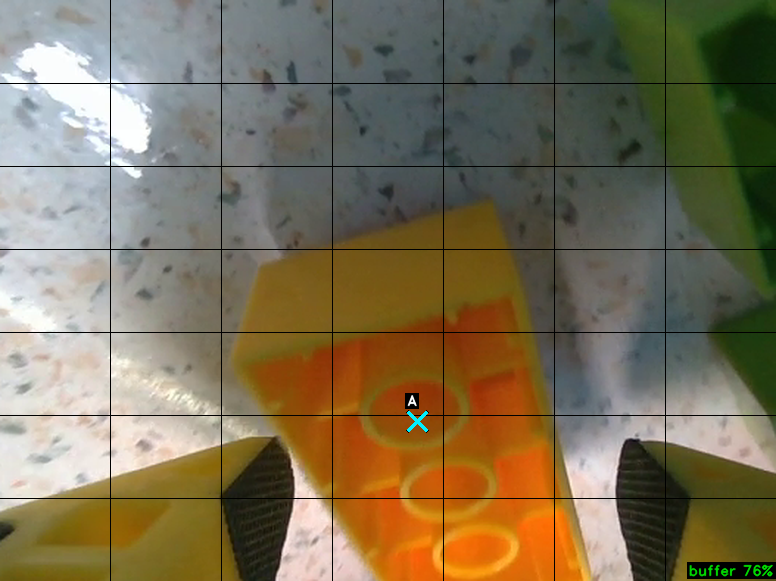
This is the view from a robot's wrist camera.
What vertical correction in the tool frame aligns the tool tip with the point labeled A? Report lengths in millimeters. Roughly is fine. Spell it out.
up by twenty-four millimetres

